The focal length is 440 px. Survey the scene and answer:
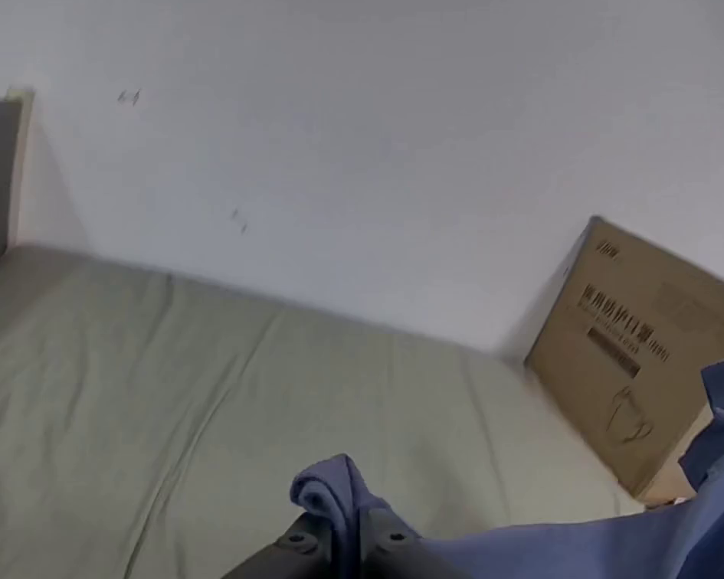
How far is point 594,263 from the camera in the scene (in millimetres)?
1123

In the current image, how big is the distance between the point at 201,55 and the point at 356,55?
347mm

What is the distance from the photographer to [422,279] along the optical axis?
1.148m

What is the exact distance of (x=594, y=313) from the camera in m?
1.076

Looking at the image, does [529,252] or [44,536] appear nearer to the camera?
[44,536]

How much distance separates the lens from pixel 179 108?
0.888 m

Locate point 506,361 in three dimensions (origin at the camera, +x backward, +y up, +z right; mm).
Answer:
(-1229, -207, 426)

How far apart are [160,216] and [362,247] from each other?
50.1 centimetres

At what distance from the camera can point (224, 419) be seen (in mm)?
599

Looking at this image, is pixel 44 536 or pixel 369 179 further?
pixel 369 179

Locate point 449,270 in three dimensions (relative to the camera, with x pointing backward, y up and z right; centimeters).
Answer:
(-115.0, 5.2, 23.3)

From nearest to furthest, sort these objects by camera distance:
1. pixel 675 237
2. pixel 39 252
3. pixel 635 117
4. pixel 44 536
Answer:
pixel 44 536 < pixel 39 252 < pixel 635 117 < pixel 675 237

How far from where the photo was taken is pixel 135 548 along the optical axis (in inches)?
13.90

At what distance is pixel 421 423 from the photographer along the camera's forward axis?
2.525 feet

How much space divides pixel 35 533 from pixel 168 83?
2.985 ft

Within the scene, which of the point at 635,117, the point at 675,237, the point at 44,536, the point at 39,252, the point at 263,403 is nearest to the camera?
the point at 44,536

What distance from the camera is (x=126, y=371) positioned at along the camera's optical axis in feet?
1.999

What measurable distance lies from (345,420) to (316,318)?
382 millimetres

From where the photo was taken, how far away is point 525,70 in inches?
38.59

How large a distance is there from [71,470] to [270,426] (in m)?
0.297

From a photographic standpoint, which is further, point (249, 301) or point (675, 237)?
point (675, 237)

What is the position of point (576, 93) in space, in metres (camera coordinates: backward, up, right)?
(-1.018, 0.536, 0.573)

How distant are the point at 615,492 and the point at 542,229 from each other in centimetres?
71.2
